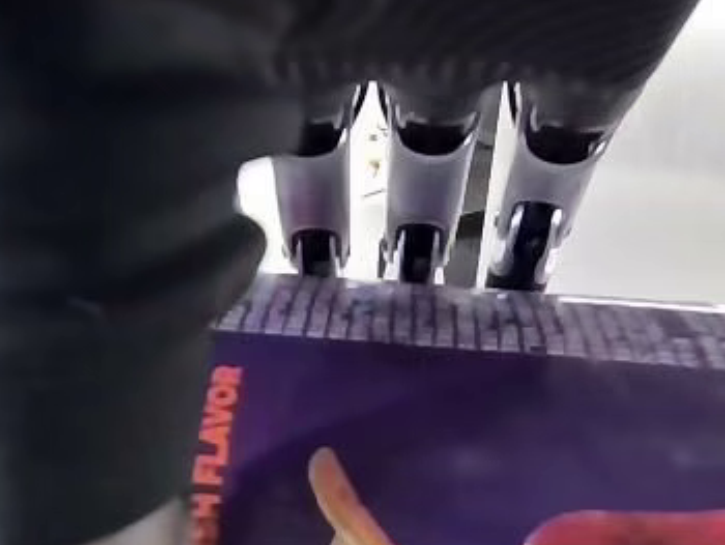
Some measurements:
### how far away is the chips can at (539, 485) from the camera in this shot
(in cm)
8.8 cm

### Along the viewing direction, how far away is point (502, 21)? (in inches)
2.9 in

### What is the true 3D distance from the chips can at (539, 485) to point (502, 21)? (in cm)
5.9 cm

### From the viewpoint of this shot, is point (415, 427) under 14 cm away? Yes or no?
Yes

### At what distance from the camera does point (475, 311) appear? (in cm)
10.9 cm

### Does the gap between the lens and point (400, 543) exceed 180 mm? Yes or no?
No

